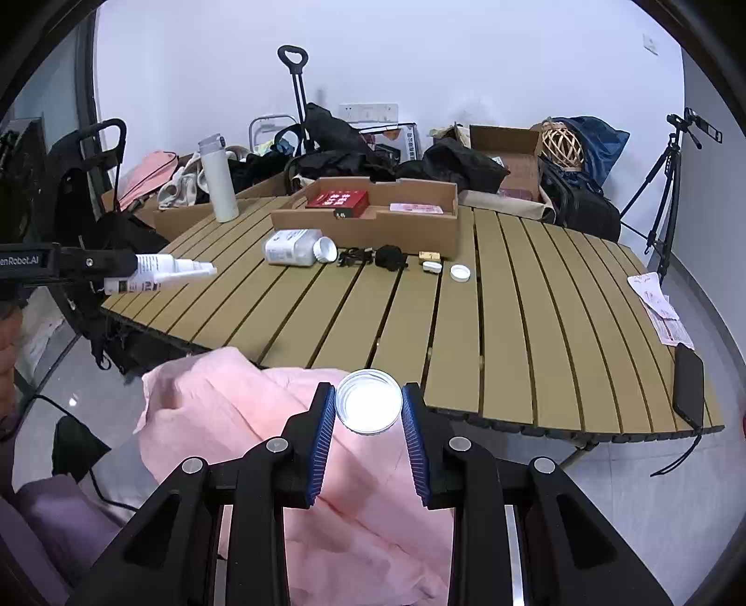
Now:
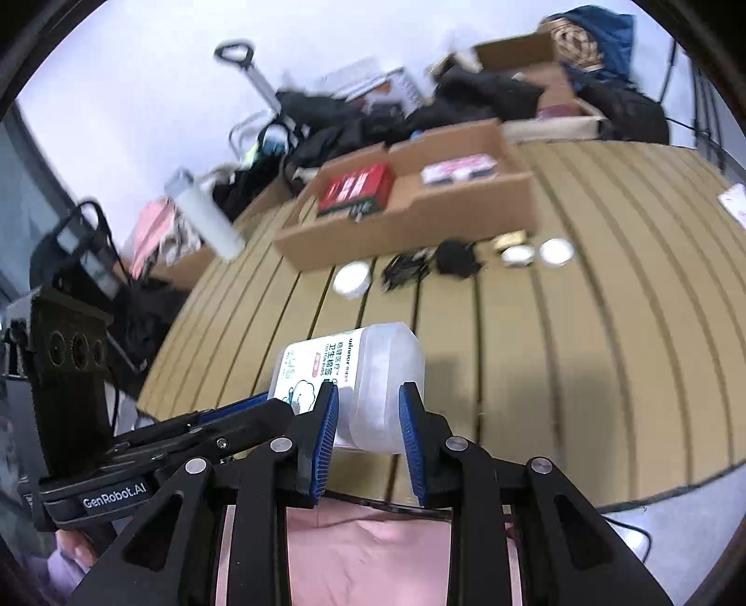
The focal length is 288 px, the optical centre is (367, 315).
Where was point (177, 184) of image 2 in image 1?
[212, 144]
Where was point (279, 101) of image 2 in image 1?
[305, 112]
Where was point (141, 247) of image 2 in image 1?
[135, 187]
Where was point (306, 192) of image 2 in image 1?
[300, 192]
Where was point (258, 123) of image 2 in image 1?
[278, 124]
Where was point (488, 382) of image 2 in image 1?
[388, 325]
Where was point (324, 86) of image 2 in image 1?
[346, 114]
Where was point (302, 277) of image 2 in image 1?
hidden
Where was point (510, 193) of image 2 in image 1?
[439, 227]
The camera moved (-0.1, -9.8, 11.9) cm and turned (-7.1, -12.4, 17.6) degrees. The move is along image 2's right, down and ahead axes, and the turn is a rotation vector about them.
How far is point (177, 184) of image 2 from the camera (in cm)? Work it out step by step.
Match in image 1: (212, 144)
Lens distortion: too large to triangulate
Depth by eye ~ 41.1 cm
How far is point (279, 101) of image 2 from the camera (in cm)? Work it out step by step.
Match in image 1: (305, 112)
Lens distortion: too large to triangulate
Depth by eye ~ 67.4 cm
